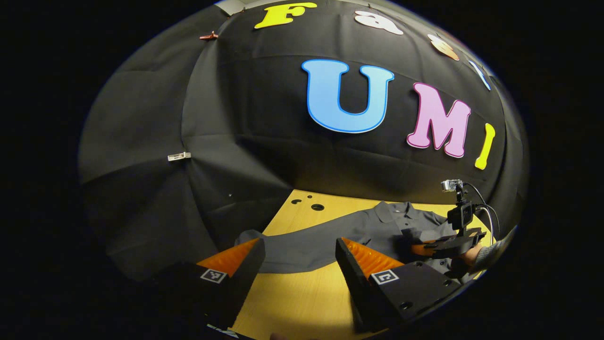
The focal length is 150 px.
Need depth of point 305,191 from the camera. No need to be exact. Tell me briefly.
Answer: Maybe 72 centimeters.
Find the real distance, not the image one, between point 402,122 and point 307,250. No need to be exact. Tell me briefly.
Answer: Looks like 59 centimeters.
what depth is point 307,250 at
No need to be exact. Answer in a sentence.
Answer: The camera is 37 centimeters from point 307,250.
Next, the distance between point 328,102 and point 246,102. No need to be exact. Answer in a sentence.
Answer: It's about 32 centimeters.
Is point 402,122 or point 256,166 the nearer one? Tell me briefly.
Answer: Point 402,122.
